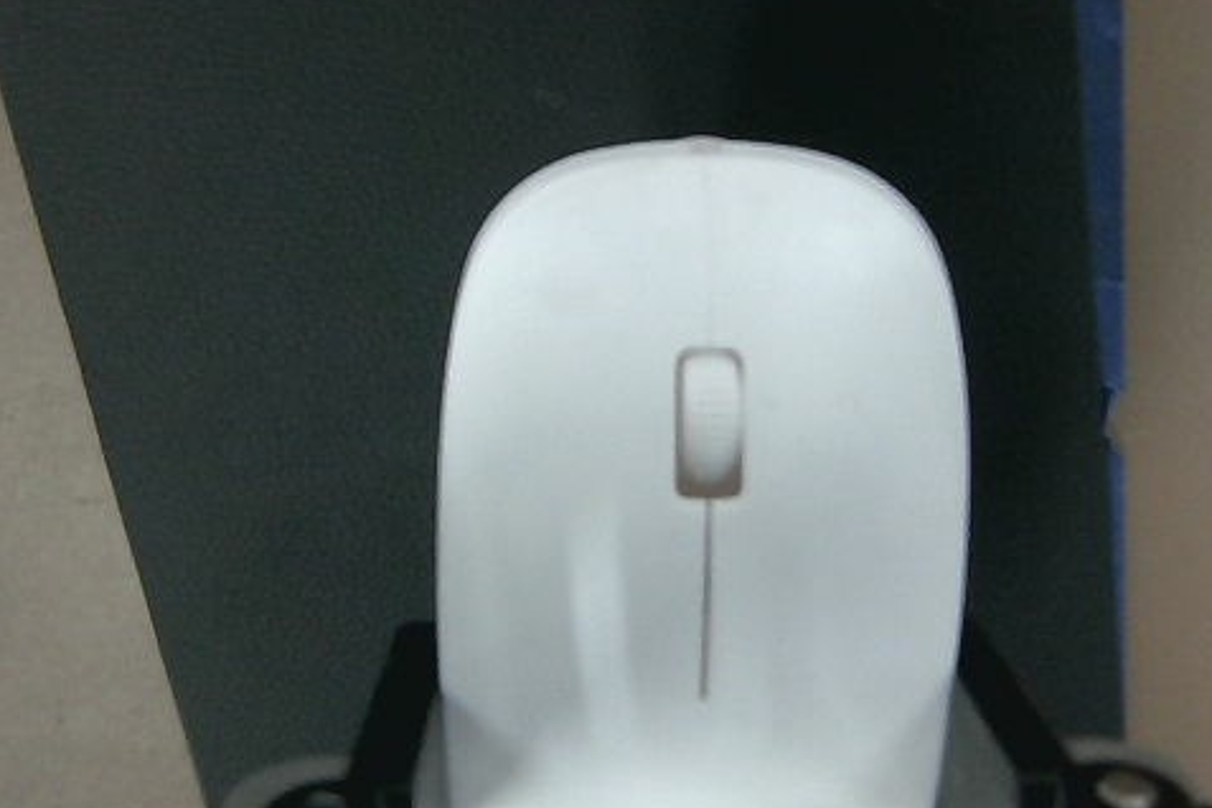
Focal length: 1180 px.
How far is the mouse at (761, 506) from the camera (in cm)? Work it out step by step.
Physical size ≈ 5.9 cm
Opposite edges: (437, 492), (967, 516)
Size in pixels = √((967 - 437)² + (516 - 492)²) = 531 px
Distance = focal length × physical size / size in pixels = 1180 × 5.9 / 531 = 13.1 cm
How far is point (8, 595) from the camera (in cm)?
20.5
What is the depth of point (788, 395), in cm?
12.6
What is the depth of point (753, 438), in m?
0.128
